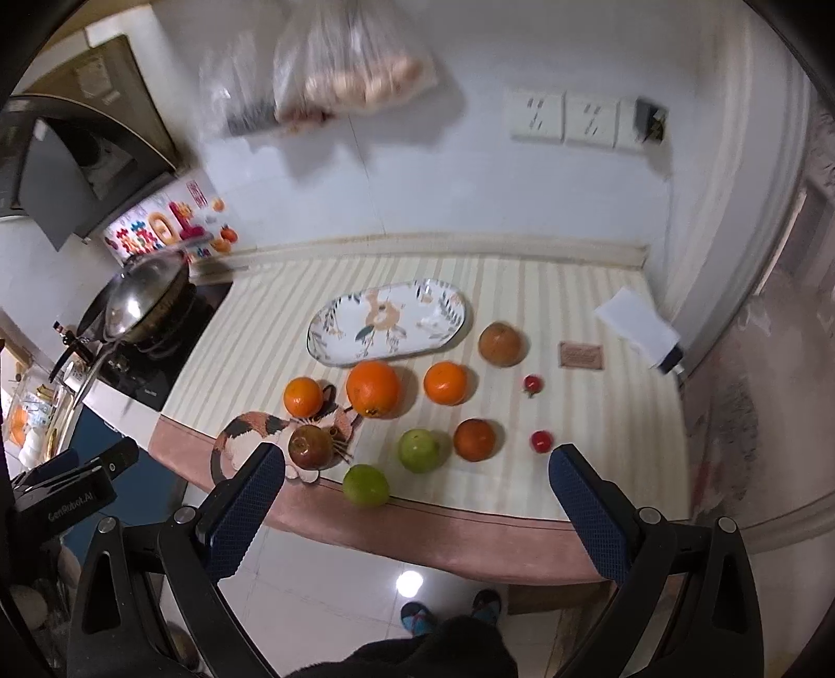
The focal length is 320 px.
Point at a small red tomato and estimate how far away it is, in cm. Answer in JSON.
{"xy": [540, 441], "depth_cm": 38.8}
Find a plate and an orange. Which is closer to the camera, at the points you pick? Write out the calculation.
Plate: at (404, 318), depth ~ 56.1 cm
Orange: at (372, 387), depth ~ 42.6 cm
Compare the depths: 42.6 < 56.1
Answer: orange
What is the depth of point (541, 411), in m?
0.43
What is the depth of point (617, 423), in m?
0.39
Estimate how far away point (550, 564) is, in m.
0.31
